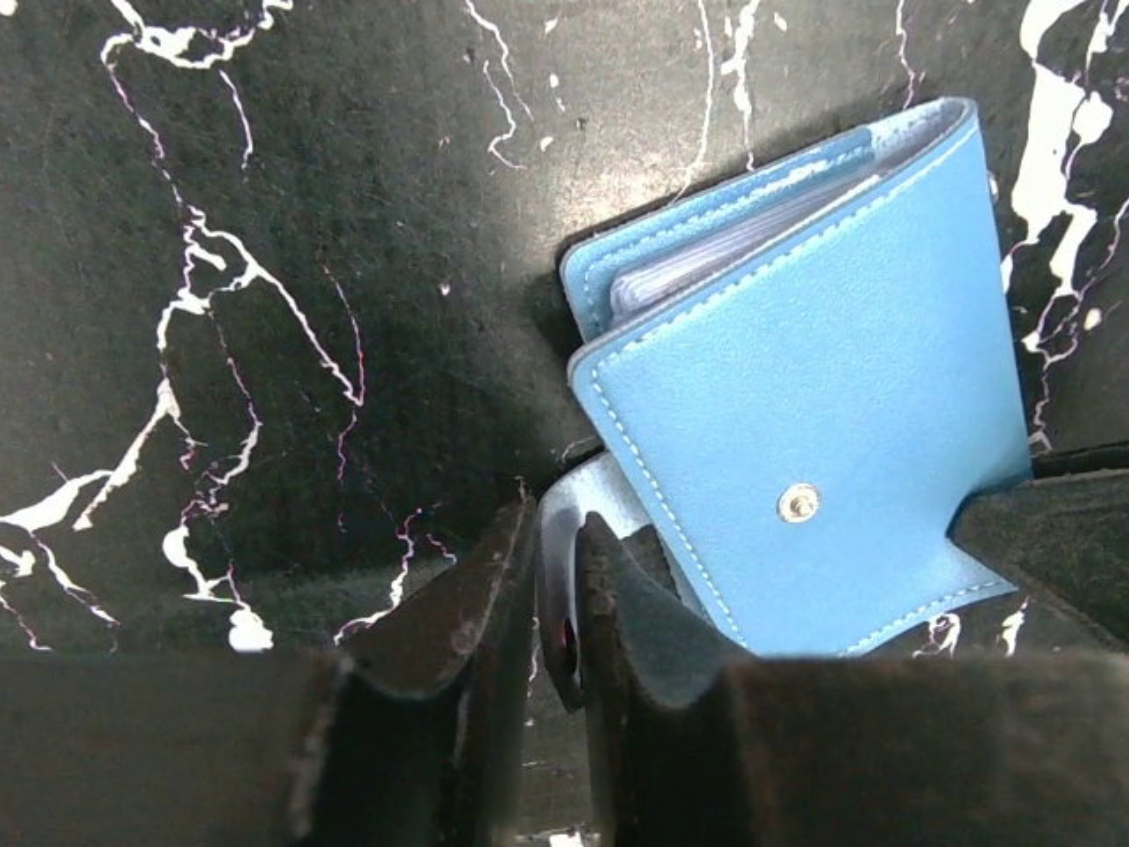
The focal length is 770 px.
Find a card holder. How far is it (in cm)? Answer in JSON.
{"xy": [798, 392], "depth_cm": 13.3}
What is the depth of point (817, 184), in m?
0.129
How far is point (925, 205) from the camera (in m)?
0.122
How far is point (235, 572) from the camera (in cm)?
15.2
